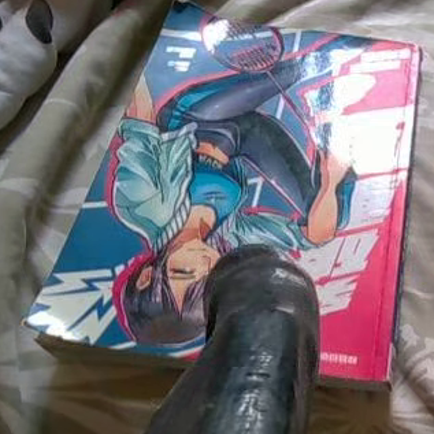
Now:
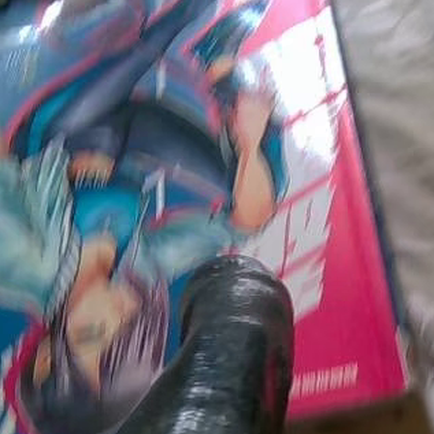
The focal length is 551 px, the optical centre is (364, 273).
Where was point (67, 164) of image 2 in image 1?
[193, 148]
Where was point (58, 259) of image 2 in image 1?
[172, 211]
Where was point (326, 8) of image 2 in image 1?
[412, 104]
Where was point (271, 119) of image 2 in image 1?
[350, 170]
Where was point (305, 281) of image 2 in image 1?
[340, 292]
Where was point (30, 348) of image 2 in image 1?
[138, 266]
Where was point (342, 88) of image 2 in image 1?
[406, 169]
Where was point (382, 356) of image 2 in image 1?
[375, 356]
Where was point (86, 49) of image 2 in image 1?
[230, 64]
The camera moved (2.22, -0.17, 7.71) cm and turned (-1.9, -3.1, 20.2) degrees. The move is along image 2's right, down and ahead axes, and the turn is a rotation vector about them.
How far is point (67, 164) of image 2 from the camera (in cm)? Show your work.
Same point in image 1: (193, 148)
Lens distortion: small
With the camera's turn undone = (193, 148) rotated by (1.9, 3.1, -20.2) degrees = (188, 192)
Parallax in x = 188 - 67 = 121 px
Pixels from centre = 188 - 364 = -176 px
Depth = (focal length * move right - pixels from centre * move ahead) / parallax = (551 * 2.22 - (-176) * 7.71) / 121 = (1223.22 - (-1356.96)) / 121 = 2580.18 / 121 = 21.3 cm
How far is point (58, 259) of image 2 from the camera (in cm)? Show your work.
Same point in image 1: (172, 211)
Lens distortion: small
With the camera's turn undone = (172, 211) rotated by (1.9, 3.1, -20.2) degrees = (191, 258)
Parallax in x = 191 - 58 = 133 px
Pixels from centre = 191 - 364 = -173 px
Depth = (focal length * move right - pixels from centre * move ahead) / parallax = (551 * 2.22 - (-173) * 7.71) / 133 = (1223.22 - (-1333.83)) / 133 = 2557.05 / 133 = 19.2 cm
